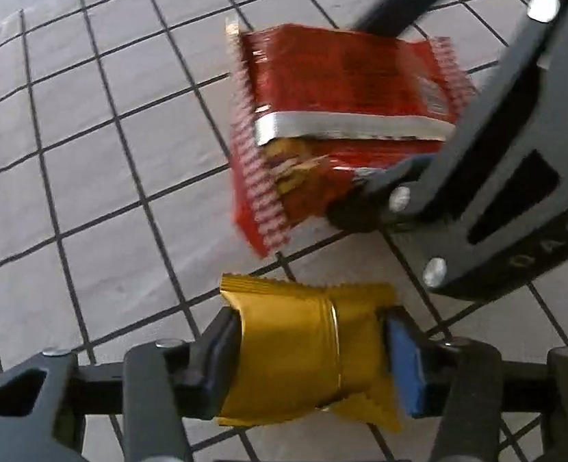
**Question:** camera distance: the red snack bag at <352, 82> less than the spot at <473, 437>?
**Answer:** no

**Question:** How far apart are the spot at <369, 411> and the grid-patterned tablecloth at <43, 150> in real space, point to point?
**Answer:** approx. 17.5 centimeters

